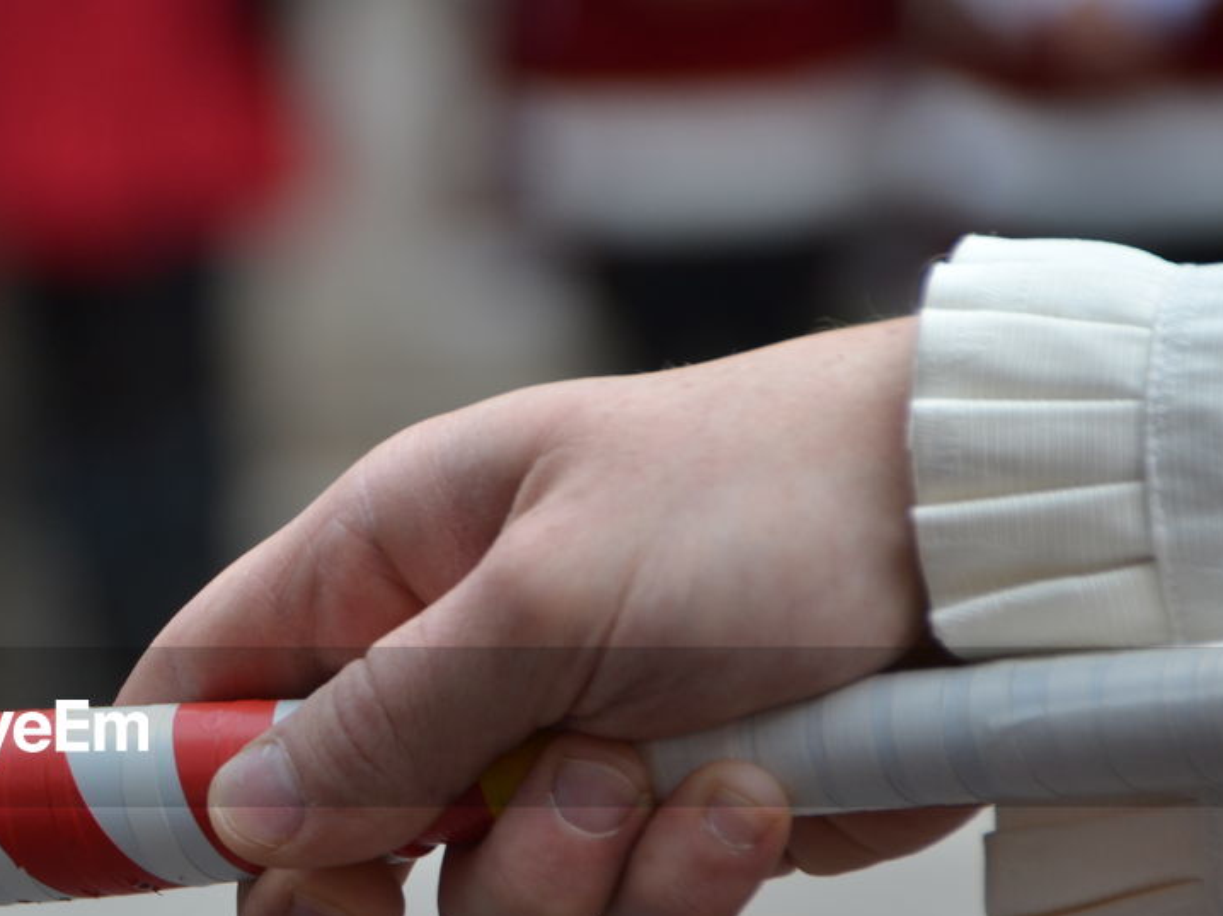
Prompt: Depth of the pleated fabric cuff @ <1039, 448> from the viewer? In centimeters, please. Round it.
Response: Roughly 52cm.

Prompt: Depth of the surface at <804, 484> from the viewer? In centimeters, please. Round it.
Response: Roughly 53cm.

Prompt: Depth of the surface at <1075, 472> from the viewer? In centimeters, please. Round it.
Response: Roughly 52cm.

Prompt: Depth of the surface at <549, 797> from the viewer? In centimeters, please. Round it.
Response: Roughly 55cm.

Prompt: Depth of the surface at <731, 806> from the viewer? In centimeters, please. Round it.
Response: Roughly 54cm.

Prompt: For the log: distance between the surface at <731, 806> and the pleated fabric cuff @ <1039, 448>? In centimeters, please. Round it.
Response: Roughly 8cm.

